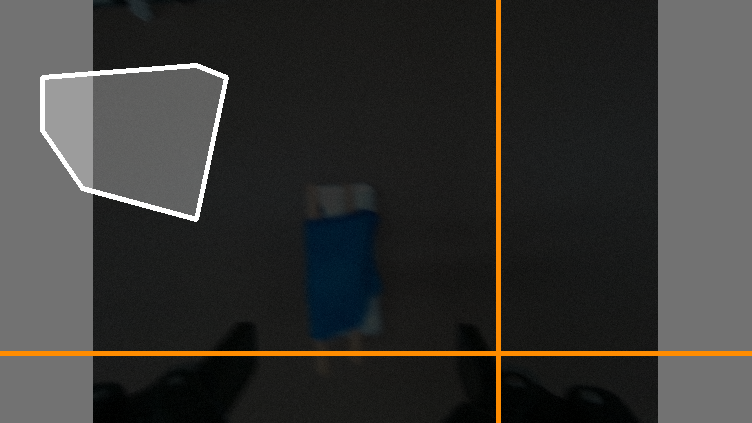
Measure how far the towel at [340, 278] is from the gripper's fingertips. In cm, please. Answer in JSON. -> {"estimate_cm": 27.6}
